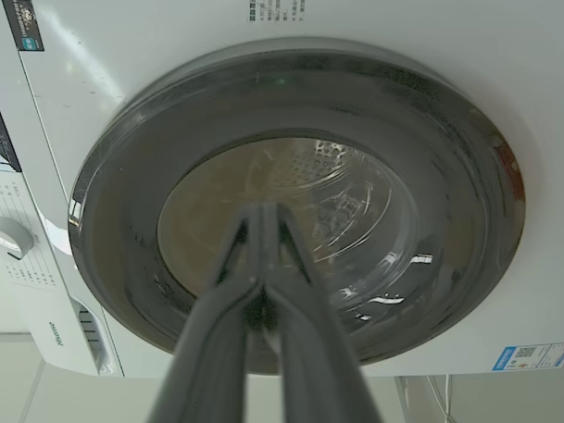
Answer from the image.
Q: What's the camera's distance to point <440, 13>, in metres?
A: 0.389 meters
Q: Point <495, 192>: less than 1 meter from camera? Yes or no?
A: Yes
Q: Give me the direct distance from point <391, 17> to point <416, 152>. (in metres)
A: 0.126 meters
